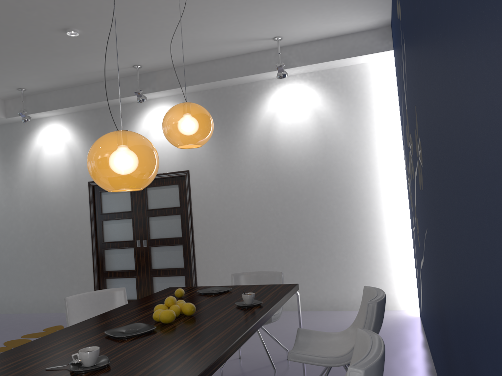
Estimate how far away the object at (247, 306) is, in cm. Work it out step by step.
Endpoints: (236, 304), (262, 301)
Actual size ≈ 16.5 cm
Size in the image = √((262 − 236)² + (304 − 301)²) = 26 px
Focal length ≈ 430 px
Depth = focal length × actual size / size in the image = 430 × 16.5 / 26 = 272.9 cm
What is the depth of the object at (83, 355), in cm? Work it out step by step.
Endpoints: (71, 356), (98, 356)
Actual size ≈ 11.1 cm
Size in the image = 98 − 71 = 27 px
Depth = focal length × actual size / size in the image = 430 × 11.1 / 27 = 176.8 cm
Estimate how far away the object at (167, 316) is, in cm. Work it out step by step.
Endpoints: (159, 316), (175, 316)
Actual size ≈ 9.3 cm
Size in the image = 175 − 159 = 16 px
Depth = focal length × actual size / size in the image = 430 × 9.3 / 16 = 249.9 cm
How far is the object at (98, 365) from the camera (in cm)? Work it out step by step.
Endpoints: (70, 370), (109, 360)
Actual size ≈ 16.7 cm
Size in the image = √((109 − 70)² + (370 − 360)²) = 40 px
Depth = focal length × actual size / size in the image = 430 × 16.7 / 40 = 179.5 cm
